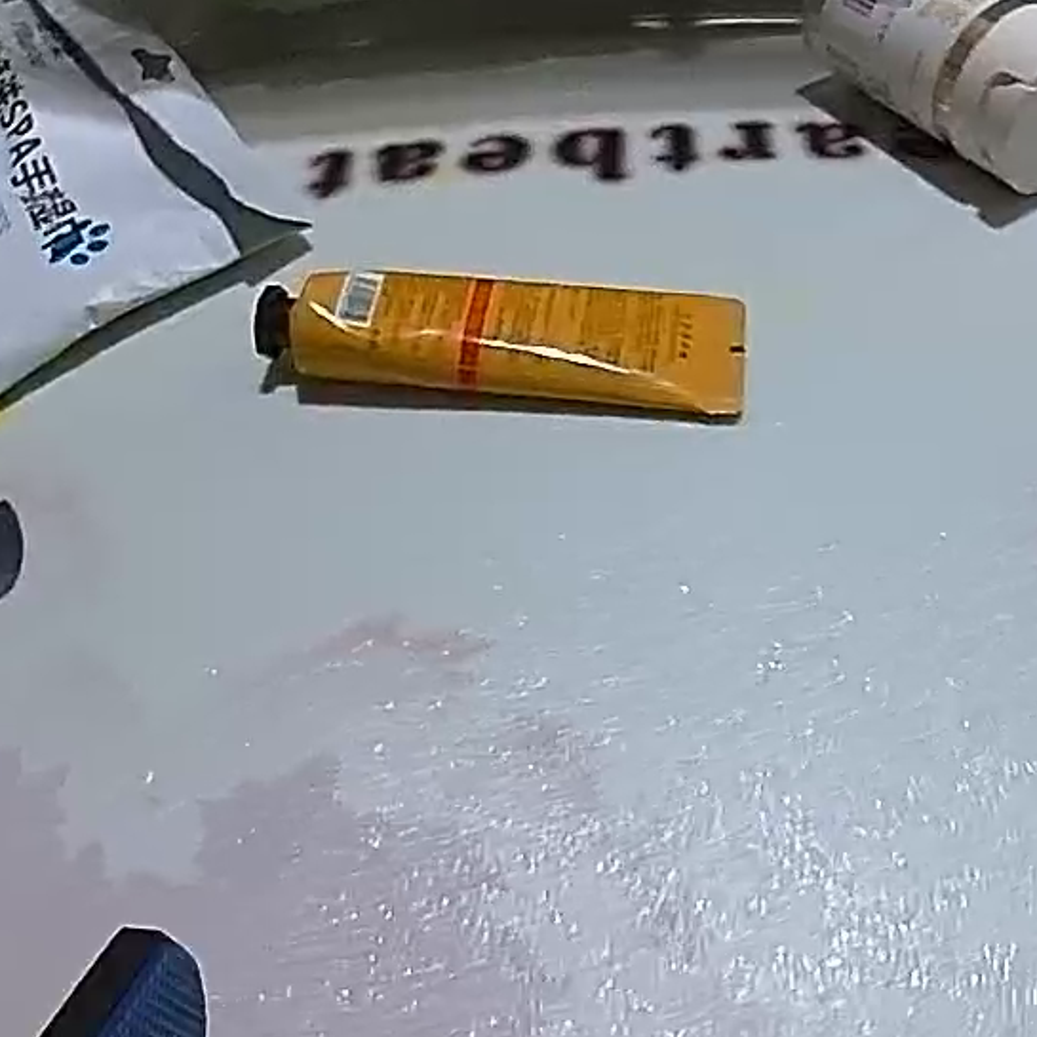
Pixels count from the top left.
Camera's view: is rightward or leftward the way to push the orange tube so it ends up touching the white bottle at pixel (967, 59)?
=> Rightward
If this photo were printed and then turned round through a half circle, which side would the white bottle at pixel (967, 59) be on, left or right?
=> Left
